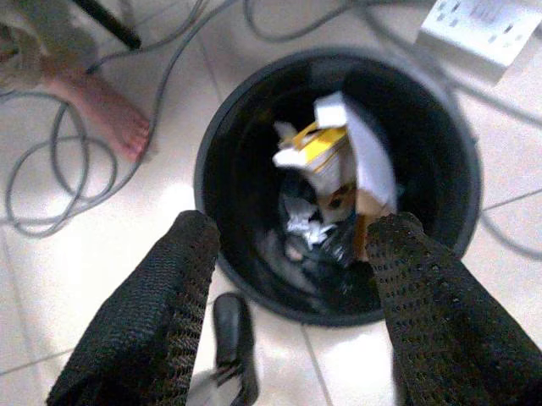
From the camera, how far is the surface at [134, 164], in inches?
That's 24.3 inches.
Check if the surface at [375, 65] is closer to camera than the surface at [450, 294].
no
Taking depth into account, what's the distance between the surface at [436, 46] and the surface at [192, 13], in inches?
Looks like 16.2 inches.
